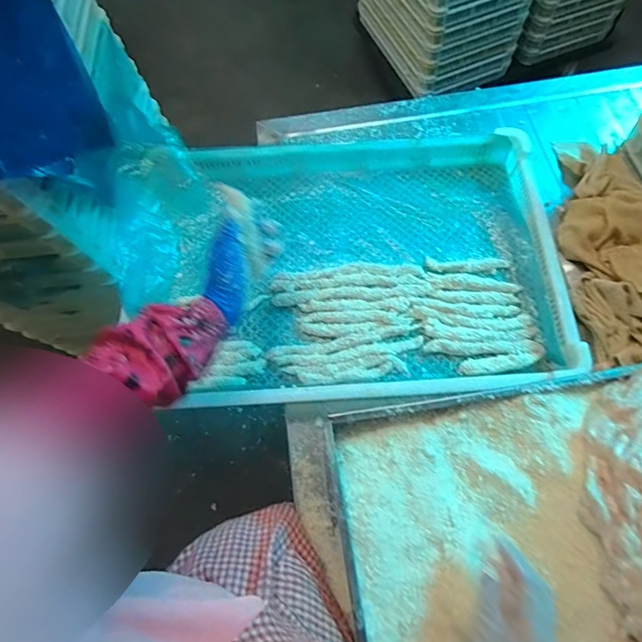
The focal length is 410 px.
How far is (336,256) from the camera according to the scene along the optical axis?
0.61m

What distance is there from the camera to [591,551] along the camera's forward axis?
39.5 centimetres

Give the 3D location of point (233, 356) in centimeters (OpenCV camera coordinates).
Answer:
(-11.4, 4.6, 56.1)

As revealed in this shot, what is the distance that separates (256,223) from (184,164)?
24.9cm

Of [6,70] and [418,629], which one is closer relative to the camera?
[418,629]

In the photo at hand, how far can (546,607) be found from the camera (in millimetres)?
352

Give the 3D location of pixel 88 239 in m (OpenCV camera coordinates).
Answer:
(-0.439, -0.159, 0.818)

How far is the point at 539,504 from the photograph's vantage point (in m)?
0.44

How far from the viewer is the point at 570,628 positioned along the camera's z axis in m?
0.39

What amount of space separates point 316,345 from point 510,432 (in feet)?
0.85

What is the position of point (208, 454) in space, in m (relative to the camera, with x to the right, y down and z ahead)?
(-0.362, 0.433, 1.412)

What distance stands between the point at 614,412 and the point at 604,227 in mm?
279

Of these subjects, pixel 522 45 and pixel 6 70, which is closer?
pixel 6 70

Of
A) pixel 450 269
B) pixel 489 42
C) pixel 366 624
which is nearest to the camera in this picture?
pixel 366 624

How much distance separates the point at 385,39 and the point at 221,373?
165.5cm

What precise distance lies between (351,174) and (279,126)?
0.18 m

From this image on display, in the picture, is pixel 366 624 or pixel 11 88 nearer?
pixel 366 624

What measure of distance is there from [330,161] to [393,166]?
4.06 inches

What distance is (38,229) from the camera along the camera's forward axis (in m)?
0.72

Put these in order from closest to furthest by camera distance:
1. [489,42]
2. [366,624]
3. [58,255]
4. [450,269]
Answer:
[366,624] < [450,269] < [58,255] < [489,42]

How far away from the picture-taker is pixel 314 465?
1.709 ft

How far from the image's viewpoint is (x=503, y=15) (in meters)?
1.32

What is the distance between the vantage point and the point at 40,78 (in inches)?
25.92
